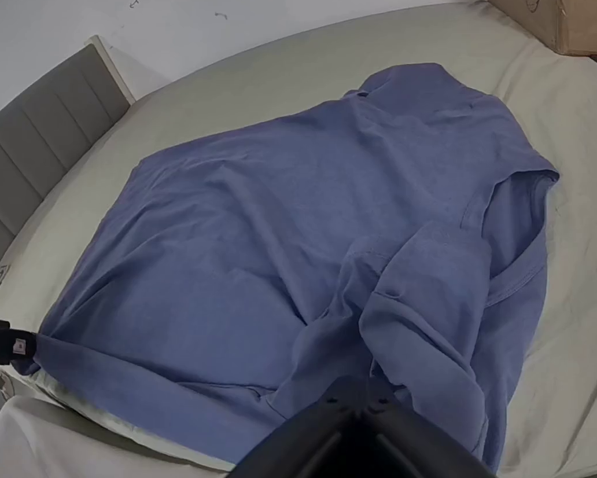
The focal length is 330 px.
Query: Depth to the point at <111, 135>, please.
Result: 1029 mm.
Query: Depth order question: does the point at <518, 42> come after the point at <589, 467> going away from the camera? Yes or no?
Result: Yes.
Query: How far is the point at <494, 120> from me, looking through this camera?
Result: 304 mm.
